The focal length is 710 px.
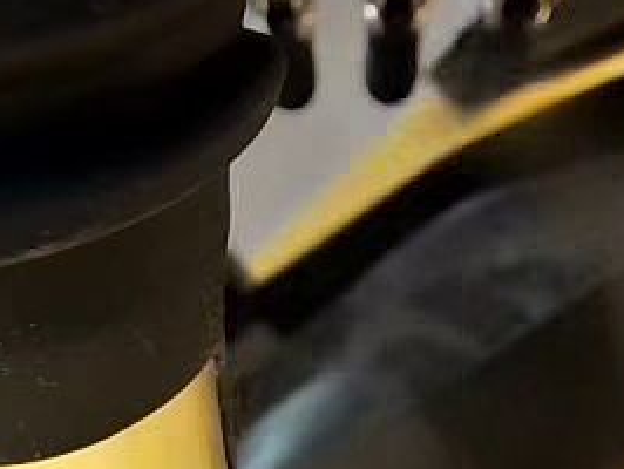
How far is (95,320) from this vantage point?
0.077 metres

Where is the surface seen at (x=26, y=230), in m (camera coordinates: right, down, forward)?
(-0.024, 0.000, 0.061)

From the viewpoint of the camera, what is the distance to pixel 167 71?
2.56 inches

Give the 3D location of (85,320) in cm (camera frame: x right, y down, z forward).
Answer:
(-2.4, 0.9, 7.6)

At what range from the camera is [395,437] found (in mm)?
164

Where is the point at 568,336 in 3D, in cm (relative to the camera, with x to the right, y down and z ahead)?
(6.0, 2.3, 17.0)

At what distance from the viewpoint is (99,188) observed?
2.45 inches

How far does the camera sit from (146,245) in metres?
0.076

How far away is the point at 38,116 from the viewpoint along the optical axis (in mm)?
60

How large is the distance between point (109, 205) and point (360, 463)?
0.121 meters

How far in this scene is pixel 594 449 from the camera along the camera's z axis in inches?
7.00

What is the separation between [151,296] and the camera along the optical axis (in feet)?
0.261

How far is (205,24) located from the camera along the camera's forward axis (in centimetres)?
6.6
